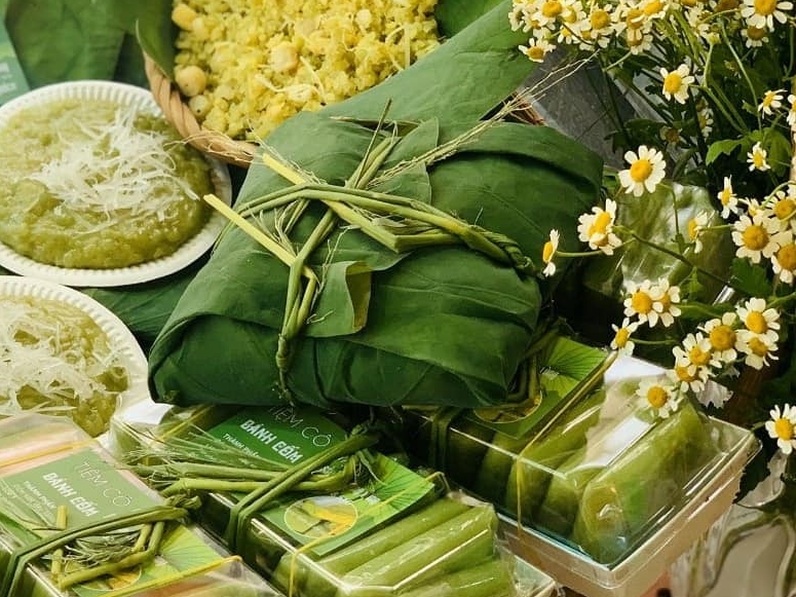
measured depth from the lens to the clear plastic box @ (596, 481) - 668 millimetres
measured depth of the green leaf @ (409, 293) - 697 millimetres
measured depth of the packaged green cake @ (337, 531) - 652 millimetres
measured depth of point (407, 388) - 691 millimetres
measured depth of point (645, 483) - 673 millimetres
